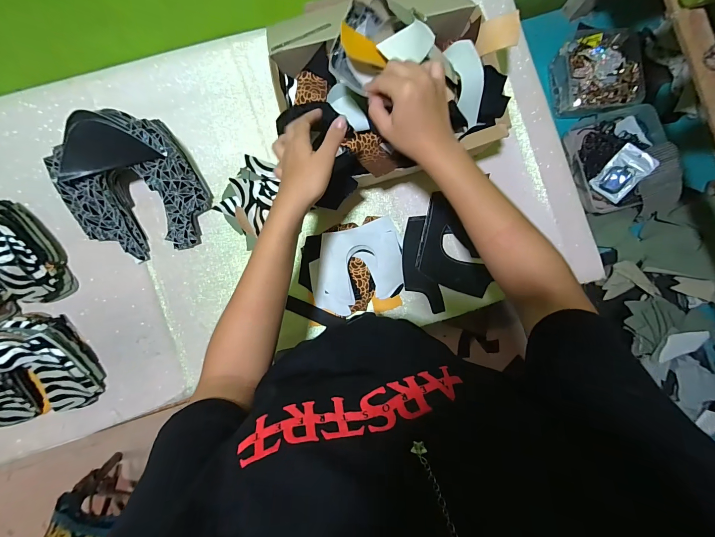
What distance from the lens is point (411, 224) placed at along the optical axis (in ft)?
1.82

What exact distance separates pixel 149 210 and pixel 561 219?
2.402 ft

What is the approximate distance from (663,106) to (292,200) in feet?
3.03

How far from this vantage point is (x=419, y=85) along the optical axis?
0.32 m

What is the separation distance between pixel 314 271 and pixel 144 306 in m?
0.30

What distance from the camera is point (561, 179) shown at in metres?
0.56

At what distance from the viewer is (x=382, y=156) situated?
470 mm

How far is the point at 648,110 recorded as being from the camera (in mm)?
656

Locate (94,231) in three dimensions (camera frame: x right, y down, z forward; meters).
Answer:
(-0.429, -0.061, 0.512)

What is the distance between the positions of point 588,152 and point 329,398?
730 mm

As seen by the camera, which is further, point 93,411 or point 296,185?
point 93,411

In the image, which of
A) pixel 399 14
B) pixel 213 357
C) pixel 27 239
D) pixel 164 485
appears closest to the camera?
pixel 164 485

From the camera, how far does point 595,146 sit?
0.64 metres

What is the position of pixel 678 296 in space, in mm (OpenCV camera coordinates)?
(697, 61, 681)

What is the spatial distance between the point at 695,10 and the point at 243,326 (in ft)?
2.50

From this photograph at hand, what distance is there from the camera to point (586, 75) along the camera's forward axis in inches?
25.05

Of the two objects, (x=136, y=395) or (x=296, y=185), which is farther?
(x=136, y=395)

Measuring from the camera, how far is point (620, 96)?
0.65m

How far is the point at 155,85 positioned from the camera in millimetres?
551

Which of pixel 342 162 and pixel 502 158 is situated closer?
pixel 342 162

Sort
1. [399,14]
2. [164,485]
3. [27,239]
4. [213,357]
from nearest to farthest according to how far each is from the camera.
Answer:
[164,485] < [213,357] < [399,14] < [27,239]

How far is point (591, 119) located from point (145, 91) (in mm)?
866

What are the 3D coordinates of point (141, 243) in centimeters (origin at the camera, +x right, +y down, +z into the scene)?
(-37.0, -4.2, 53.6)
